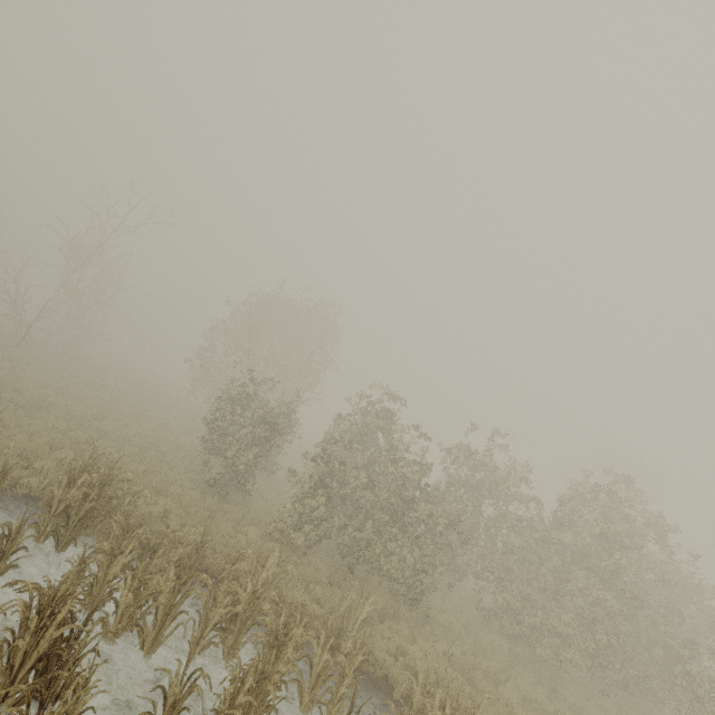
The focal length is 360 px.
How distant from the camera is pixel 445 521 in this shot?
474 inches

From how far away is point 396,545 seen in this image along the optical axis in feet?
36.7

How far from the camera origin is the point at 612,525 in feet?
39.3

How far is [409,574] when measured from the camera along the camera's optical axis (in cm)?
1111

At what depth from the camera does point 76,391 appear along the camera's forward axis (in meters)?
20.0

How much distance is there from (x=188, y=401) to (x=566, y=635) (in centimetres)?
3367

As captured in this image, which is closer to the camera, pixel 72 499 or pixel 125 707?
pixel 125 707

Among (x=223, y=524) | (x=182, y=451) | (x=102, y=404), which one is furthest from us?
(x=102, y=404)

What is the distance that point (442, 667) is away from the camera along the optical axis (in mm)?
8820

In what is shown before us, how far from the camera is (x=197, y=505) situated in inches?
468

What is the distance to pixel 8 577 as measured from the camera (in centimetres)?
668

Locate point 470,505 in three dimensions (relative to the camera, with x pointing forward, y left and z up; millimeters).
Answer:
(14336, -4547, -5936)

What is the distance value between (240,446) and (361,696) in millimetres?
8773

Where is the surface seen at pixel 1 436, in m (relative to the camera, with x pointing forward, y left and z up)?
(10.55, 10.51, -2.33)

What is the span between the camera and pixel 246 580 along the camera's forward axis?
7000 millimetres

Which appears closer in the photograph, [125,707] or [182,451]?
[125,707]

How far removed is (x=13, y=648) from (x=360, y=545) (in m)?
9.02

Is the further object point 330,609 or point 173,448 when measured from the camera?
point 173,448

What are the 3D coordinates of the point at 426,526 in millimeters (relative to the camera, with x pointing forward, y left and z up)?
(12117, -2329, -5737)

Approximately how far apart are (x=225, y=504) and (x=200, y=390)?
66.6ft

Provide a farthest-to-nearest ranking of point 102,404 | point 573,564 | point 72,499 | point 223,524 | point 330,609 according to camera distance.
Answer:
point 102,404 > point 573,564 > point 223,524 > point 330,609 > point 72,499

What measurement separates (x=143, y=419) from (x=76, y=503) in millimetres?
13949
